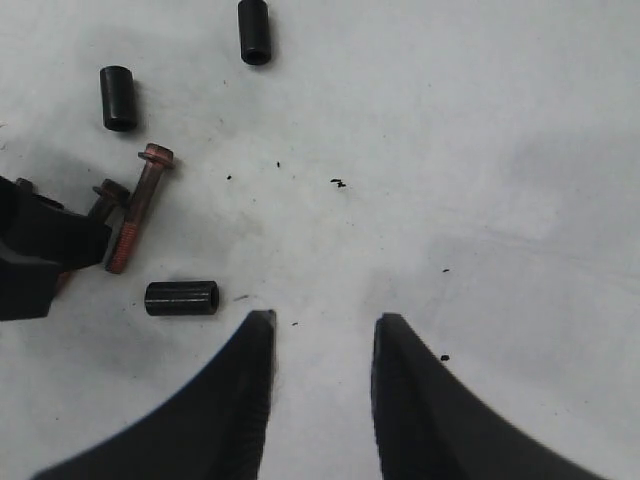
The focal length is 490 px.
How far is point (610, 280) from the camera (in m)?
0.25
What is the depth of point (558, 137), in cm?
26.9
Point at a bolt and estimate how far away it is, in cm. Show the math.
Location: (158, 157)
Opposite edges: (112, 251), (162, 147)
Apparent size = √((162 − 112)² + (251 − 147)²) = 115 px
Real size ≈ 6.3 cm
Depth = focal length × real size / apparent size = 490 × 6.3 / 115 = 26.8 cm
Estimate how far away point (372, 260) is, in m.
0.27
